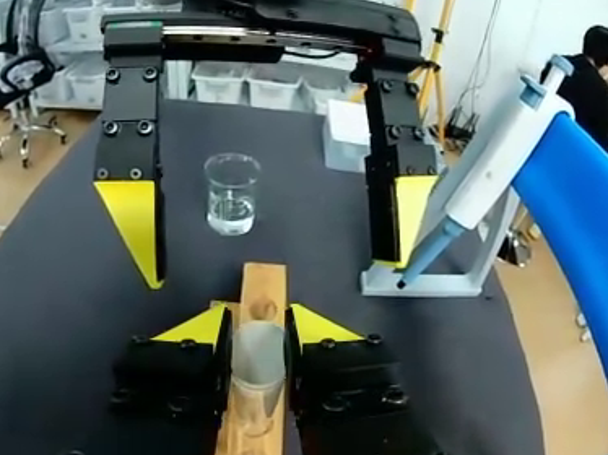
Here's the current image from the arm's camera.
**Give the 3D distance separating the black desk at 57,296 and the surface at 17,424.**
About 159 mm apart.

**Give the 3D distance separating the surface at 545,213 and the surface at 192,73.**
About 1980 mm apart.

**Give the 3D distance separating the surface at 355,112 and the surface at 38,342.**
About 575 mm apart.

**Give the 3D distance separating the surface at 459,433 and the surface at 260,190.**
About 404 mm apart.

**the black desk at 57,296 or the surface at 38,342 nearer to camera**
The surface at 38,342 sits closer.

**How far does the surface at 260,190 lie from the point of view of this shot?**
About 486 mm.

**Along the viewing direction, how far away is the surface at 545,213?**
I'd estimate 188 mm.

